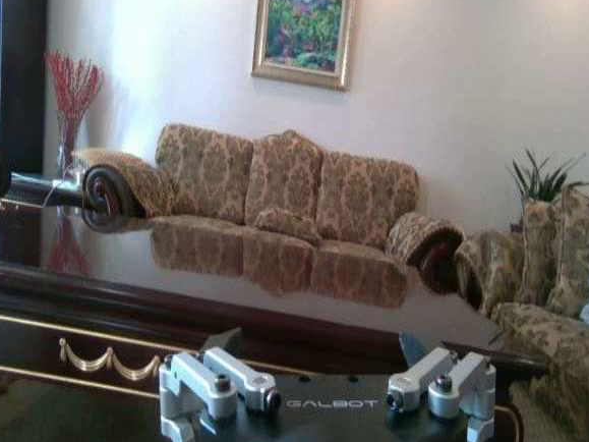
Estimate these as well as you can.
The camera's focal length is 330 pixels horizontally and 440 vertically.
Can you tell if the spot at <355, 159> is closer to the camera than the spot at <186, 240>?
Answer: no
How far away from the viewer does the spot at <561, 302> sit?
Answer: 1.35 metres
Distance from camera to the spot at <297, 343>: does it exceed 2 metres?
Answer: no
